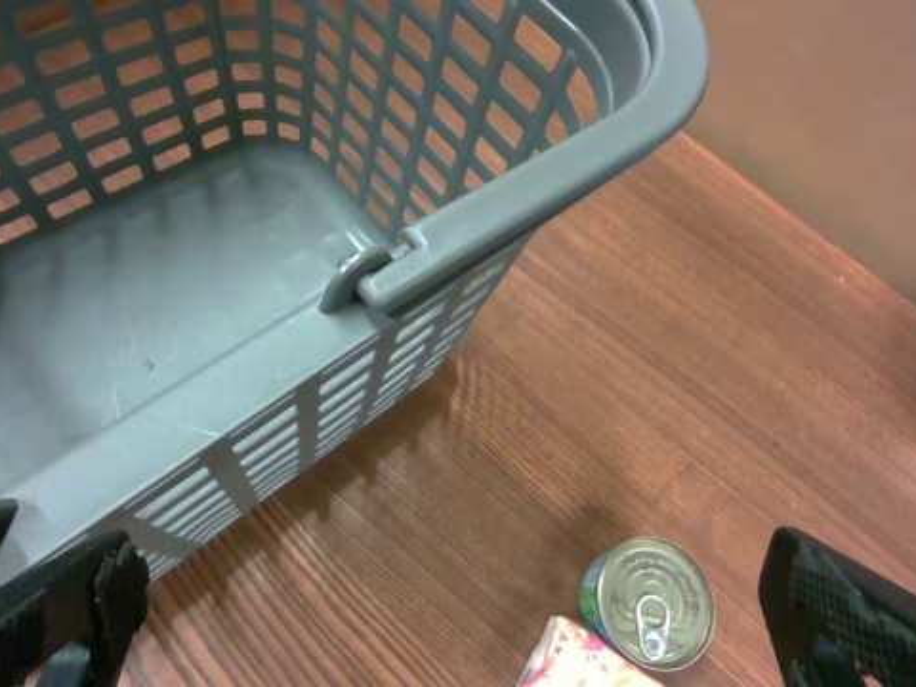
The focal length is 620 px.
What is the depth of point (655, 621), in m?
0.36
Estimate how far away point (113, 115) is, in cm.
37.9
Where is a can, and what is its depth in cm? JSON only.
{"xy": [645, 590], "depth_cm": 37.3}
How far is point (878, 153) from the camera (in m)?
0.51
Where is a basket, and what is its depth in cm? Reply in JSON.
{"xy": [199, 201], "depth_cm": 43.5}
